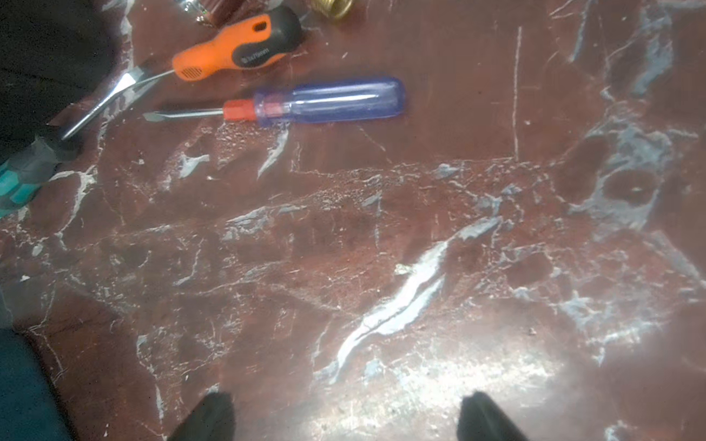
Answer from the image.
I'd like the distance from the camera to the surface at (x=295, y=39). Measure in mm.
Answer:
193 mm
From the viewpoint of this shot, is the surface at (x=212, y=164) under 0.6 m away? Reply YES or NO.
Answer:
YES
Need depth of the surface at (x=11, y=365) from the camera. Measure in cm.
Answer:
25.7 cm
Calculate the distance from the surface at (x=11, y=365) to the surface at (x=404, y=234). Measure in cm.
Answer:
29.1 cm
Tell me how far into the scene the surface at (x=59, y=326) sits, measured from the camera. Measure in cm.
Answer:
27.7 cm
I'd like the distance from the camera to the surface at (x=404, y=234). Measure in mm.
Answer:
201 mm
